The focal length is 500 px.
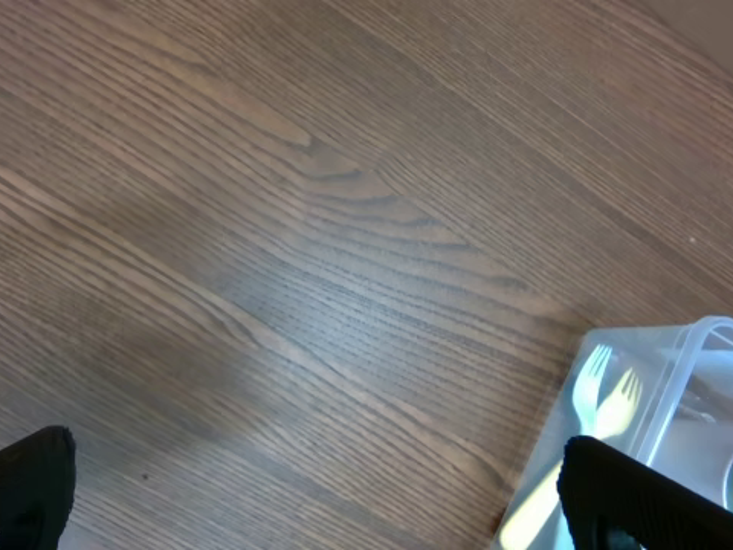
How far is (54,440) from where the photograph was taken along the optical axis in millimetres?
83

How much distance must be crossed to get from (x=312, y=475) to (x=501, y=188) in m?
0.239

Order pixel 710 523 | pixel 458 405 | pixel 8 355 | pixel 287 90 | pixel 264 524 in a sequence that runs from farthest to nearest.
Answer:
pixel 458 405 > pixel 287 90 > pixel 264 524 > pixel 8 355 > pixel 710 523

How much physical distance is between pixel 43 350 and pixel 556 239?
35.3 cm

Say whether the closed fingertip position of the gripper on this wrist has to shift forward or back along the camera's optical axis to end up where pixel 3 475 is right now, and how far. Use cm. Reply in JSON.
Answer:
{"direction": "back", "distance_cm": 2.6}

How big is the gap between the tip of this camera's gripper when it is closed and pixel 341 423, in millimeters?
237

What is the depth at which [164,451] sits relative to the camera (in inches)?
11.32

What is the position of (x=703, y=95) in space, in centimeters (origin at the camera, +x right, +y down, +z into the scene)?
(27.7, -14.8, 43.4)

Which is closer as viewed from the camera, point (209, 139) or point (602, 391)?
point (209, 139)

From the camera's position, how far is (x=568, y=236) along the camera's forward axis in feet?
1.264

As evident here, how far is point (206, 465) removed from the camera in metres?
0.295

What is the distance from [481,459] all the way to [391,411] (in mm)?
75

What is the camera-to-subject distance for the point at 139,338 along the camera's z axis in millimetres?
288

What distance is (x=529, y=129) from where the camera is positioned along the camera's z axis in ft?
1.249

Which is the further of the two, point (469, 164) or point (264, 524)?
point (469, 164)

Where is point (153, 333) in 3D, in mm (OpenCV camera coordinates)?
(-130, 36, 290)

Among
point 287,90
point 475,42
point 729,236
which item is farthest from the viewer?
point 729,236

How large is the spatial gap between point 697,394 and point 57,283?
466 mm

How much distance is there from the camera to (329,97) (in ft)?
1.098

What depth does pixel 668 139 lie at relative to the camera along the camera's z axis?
420mm

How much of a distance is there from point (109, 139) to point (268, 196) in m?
0.102

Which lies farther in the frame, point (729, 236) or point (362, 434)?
point (729, 236)

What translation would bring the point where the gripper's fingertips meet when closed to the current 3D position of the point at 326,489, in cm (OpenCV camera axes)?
(-1.7, 10.4, 22.2)

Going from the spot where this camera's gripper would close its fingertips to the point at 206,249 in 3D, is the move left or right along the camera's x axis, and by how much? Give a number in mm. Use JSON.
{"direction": "left", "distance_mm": 91}

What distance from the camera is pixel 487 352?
0.359m

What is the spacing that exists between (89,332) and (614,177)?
39.1 centimetres

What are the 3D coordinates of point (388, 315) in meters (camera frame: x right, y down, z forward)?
(0.014, 0.027, 0.337)
